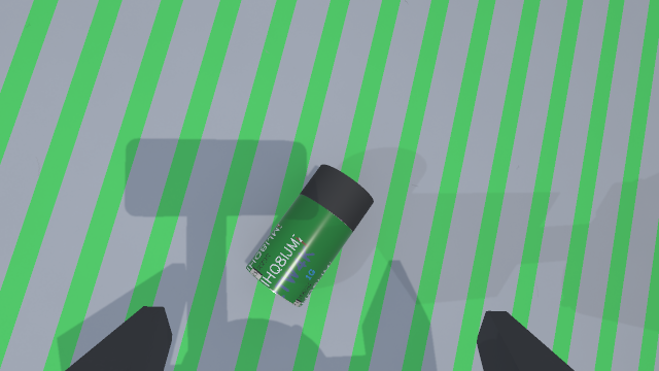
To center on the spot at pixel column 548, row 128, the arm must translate right.
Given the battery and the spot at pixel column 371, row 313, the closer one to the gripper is the battery.
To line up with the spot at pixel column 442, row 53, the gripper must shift right.
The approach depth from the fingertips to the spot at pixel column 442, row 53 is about 125 millimetres.
